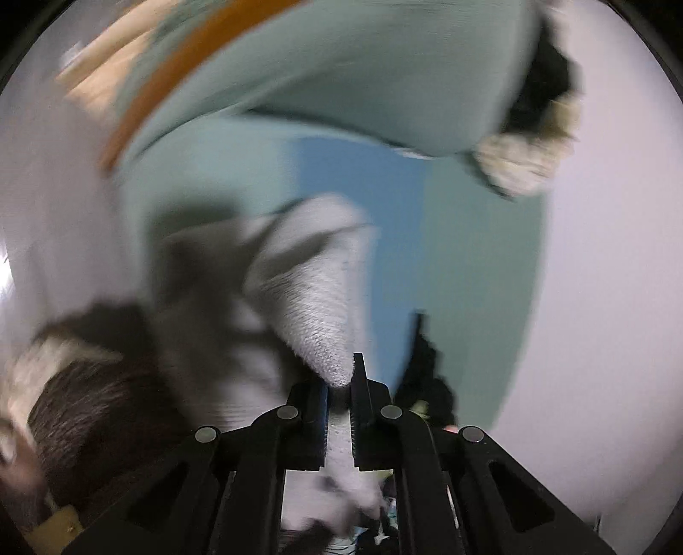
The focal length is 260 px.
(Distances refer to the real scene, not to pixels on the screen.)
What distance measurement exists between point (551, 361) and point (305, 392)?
39.09 inches

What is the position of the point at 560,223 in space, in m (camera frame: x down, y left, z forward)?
(-0.202, -0.677, 0.579)

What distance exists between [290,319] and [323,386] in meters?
0.026

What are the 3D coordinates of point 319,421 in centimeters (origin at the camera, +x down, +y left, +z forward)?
(4.0, 0.6, 7.3)

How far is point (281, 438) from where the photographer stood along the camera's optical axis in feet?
0.204

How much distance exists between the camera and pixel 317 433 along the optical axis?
0.222 ft

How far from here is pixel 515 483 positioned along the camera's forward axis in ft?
0.132

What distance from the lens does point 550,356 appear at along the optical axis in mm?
684

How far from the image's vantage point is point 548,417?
0.714 m

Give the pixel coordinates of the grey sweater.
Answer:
(316,308)

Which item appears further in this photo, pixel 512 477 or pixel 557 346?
pixel 557 346

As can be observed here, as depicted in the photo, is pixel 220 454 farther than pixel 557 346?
No

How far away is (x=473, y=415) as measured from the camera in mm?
785

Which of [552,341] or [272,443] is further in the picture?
[552,341]

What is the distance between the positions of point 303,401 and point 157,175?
0.401 ft

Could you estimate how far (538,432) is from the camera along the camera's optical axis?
741mm

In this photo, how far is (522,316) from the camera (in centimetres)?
67.0
